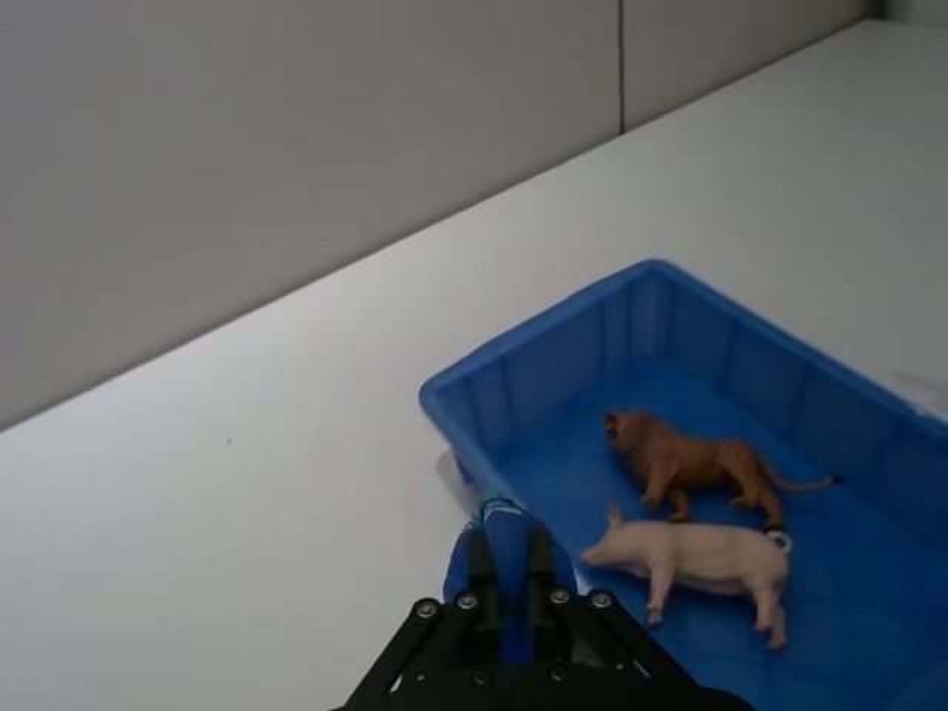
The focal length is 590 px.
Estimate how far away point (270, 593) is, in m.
0.321
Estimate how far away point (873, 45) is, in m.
0.707
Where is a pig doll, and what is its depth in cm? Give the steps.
Position in the image: (702, 556)
Edges: (581, 558), (782, 591)
Apparent size = √((782 − 581)² + (591 − 558)²) = 204 px
Physical size ≈ 8.9 cm
Distance = focal length × physical size ÷ apparent size = 590 × 8.9 ÷ 204 = 25.7 cm
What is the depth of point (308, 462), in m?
0.383
